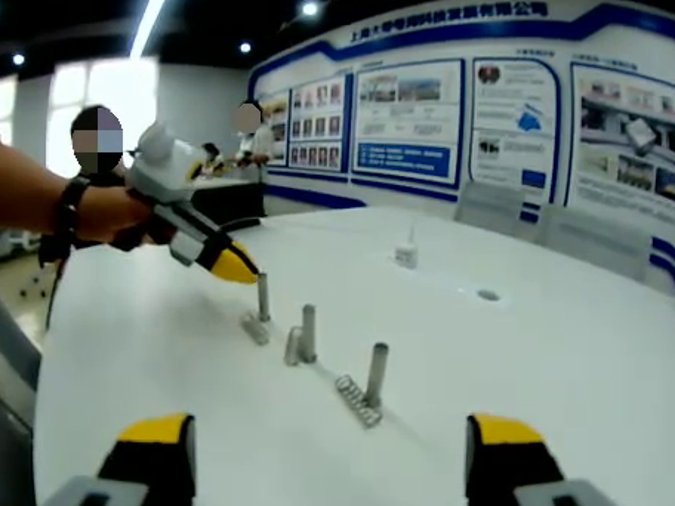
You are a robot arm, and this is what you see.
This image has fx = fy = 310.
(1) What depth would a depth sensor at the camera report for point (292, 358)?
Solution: ~0.9 feet
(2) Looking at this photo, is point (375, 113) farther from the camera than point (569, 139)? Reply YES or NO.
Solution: YES
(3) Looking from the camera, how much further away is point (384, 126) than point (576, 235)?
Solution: ~6.0 feet
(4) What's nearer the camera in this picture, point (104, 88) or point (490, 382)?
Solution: point (490, 382)
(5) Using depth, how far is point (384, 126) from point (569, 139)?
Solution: ~5.3 feet
